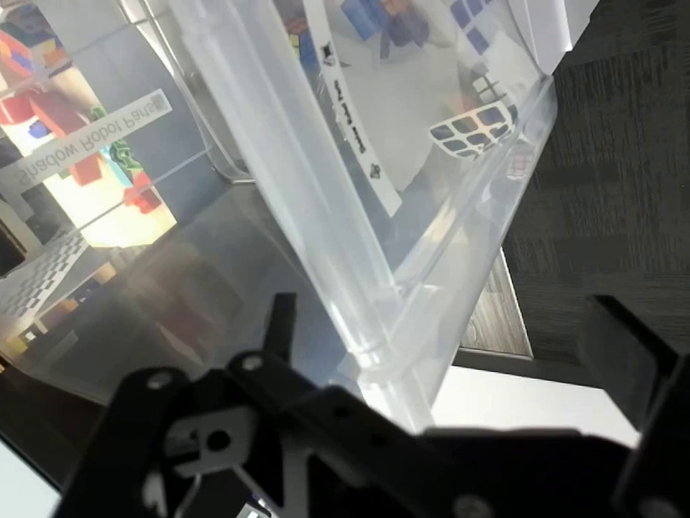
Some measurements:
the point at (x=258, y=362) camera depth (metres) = 0.115
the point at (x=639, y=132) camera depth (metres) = 1.241
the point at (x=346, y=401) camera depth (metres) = 0.095
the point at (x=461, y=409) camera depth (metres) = 1.823
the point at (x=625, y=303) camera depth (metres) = 1.543
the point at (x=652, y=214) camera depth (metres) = 1.345
